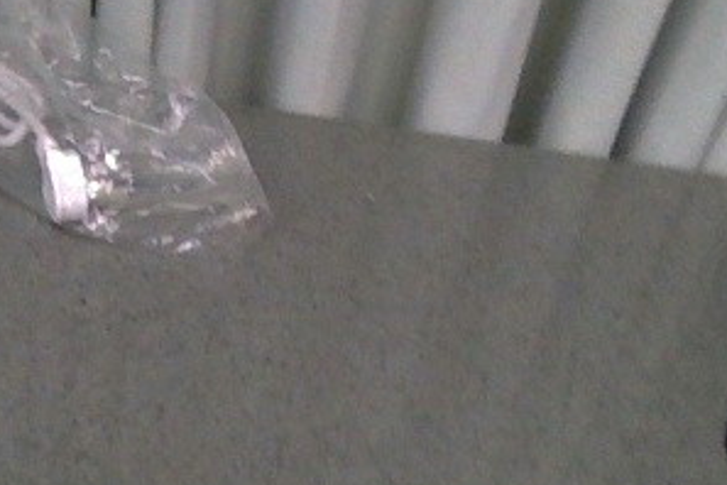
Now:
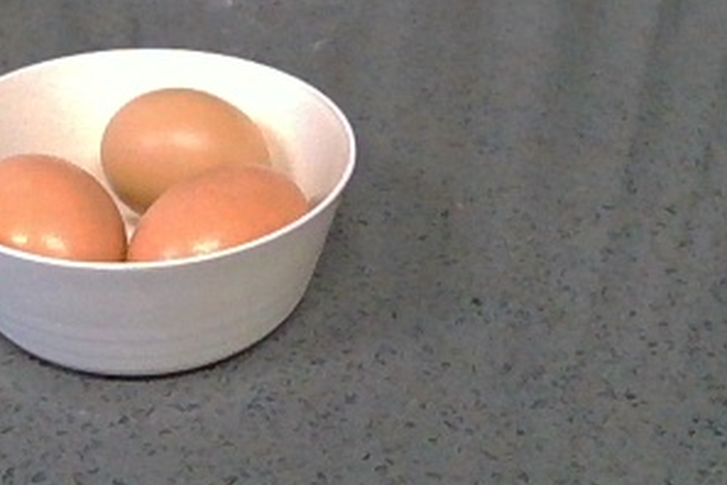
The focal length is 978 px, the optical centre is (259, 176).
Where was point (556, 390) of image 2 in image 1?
out of view
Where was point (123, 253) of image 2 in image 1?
out of view
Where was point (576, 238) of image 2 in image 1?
out of view
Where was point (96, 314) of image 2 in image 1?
out of view
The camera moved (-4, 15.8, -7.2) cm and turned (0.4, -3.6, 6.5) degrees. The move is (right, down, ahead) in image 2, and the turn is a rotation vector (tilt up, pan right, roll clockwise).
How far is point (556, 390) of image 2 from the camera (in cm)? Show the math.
Same point in image 1: out of view, so can't triangulate
Depth ≈ 25.2 cm
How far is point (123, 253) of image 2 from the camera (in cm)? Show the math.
Same point in image 1: out of view, so can't triangulate
Depth ≈ 25.4 cm
